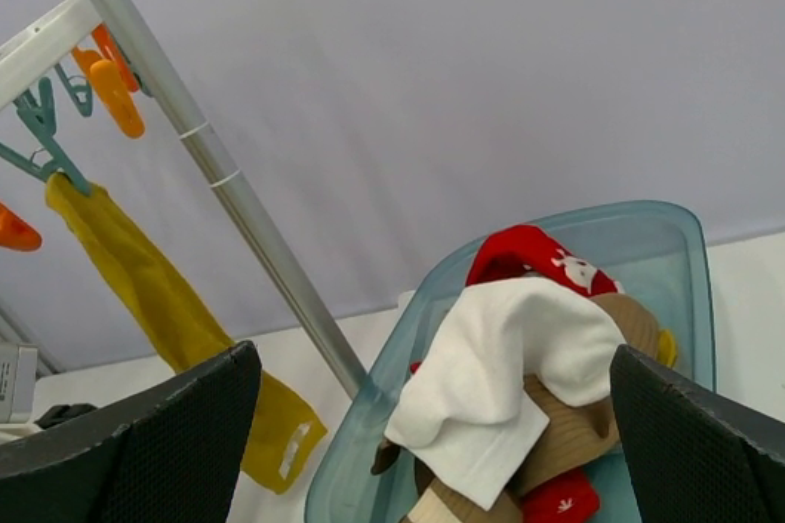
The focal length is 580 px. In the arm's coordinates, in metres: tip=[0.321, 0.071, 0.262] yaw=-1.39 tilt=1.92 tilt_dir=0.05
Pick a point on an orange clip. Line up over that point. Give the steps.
Orange clip: at (2, 227)
Going straight down, the gripper lands: below the picture
Offset right in the picture ≈ -0.235 m
Offset up in the picture ≈ 0.168 m
Picture right, in the arm's axes = (cos(yaw), sin(yaw)) = (cos(-1.39), sin(-1.39)) = (0.180, -0.984)
Picture up, in the arm's axes = (-sin(yaw), cos(yaw)) = (0.984, 0.180)
Move = offset right * picture right + offset up * picture up = -0.235 * (0.180, -0.984) + 0.168 * (0.984, 0.180) = (0.123, 0.261) m
Target = tip + move = (0.321, 0.071) + (0.123, 0.261) = (0.444, 0.332) m
Length of the move = sqrt(0.123^2 + 0.261^2) = 0.289 m
Lined up before the move (within 0.02 m)? 0.289 >= 0.02, so no
